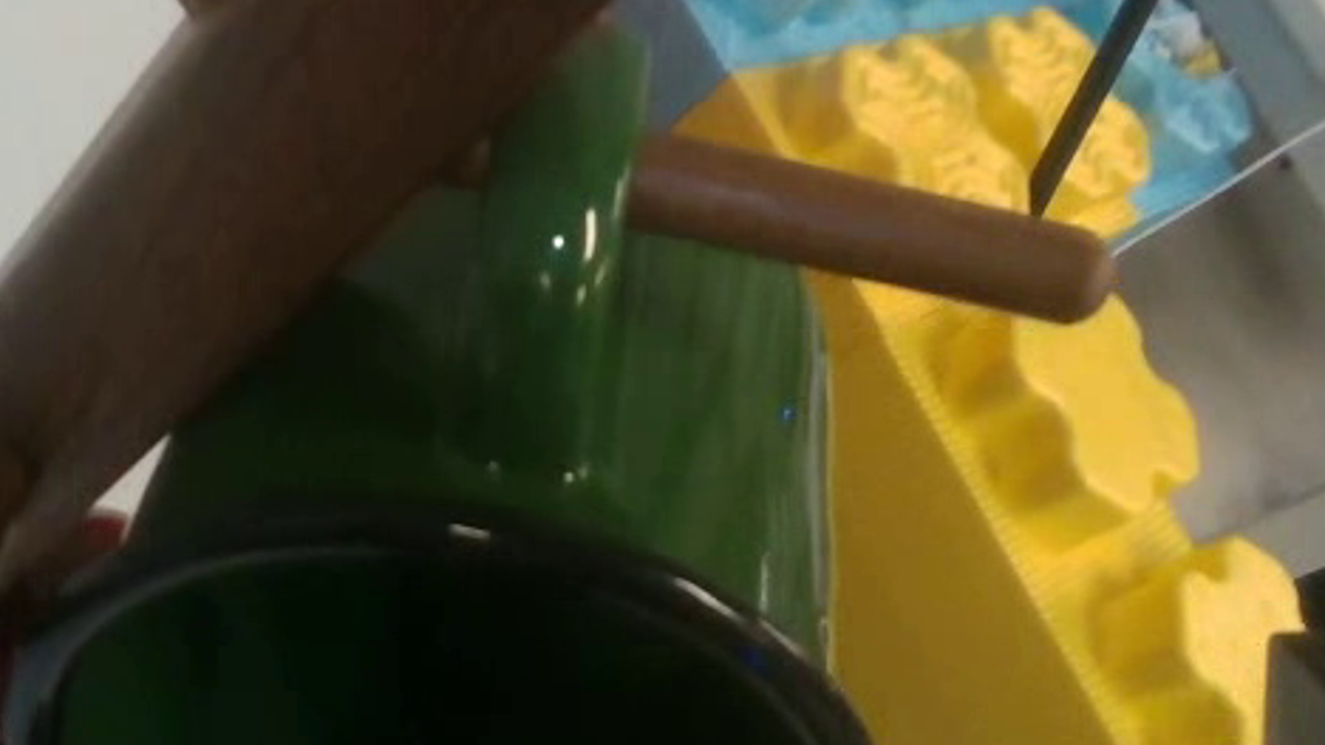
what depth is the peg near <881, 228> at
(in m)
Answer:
0.160
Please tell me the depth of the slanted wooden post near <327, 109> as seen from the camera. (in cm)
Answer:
15.1
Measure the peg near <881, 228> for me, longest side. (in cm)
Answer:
4.6
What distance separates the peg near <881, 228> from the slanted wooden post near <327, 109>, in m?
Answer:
0.052
